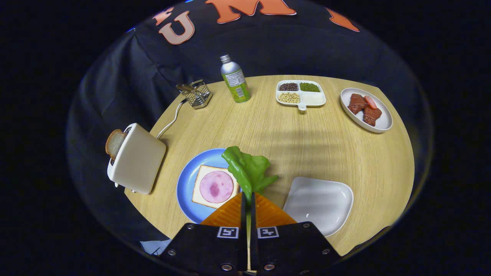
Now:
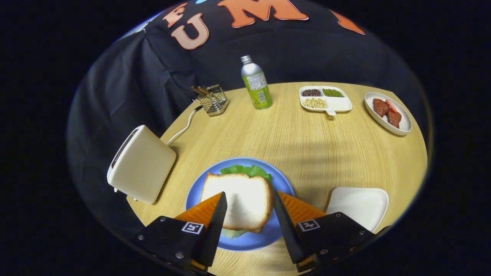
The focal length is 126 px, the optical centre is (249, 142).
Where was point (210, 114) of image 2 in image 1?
[195, 107]
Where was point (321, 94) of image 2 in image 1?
[297, 88]
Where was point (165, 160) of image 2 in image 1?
[156, 152]
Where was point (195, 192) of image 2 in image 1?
[185, 179]
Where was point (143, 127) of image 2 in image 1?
[136, 125]
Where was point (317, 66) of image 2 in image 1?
[300, 60]
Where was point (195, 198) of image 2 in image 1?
[186, 185]
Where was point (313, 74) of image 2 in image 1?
[295, 67]
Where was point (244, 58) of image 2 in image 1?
[223, 58]
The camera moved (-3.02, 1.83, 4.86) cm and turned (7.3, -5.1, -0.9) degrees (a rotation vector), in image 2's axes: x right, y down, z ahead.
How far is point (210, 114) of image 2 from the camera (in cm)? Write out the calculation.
Match in image 1: (195, 107)
Lens distortion: too large to triangulate
Depth by eye ≈ 45.8 cm
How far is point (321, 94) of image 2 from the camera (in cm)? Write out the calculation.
Match in image 1: (297, 88)
Lens distortion: too large to triangulate
Depth by eye ≈ 32.8 cm
